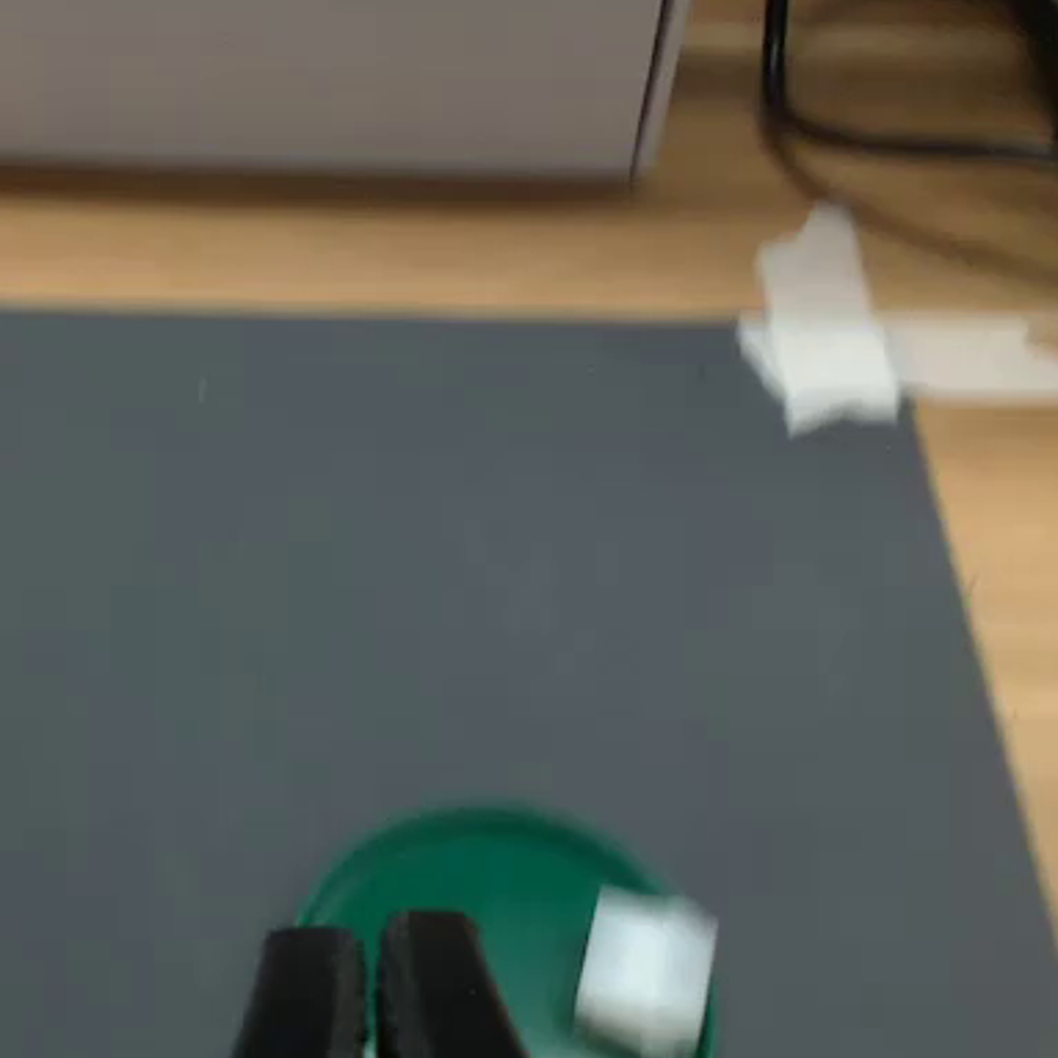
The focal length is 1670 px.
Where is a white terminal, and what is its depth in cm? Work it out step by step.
Position in the image: (642, 970)
Edges: (585, 964), (709, 989)
Span in the image = sqrt((709 - 585)**2 + (989 - 964)**2) = 126 px
Actual span ~ 2.4 cm
Depth = focal length * actual span / span in the image = 1670 * 2.4 / 126 = 31.8 cm
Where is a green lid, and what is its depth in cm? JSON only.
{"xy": [487, 877], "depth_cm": 35.3}
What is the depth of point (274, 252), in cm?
49.2
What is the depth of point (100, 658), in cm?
39.8
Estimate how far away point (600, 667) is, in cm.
39.0
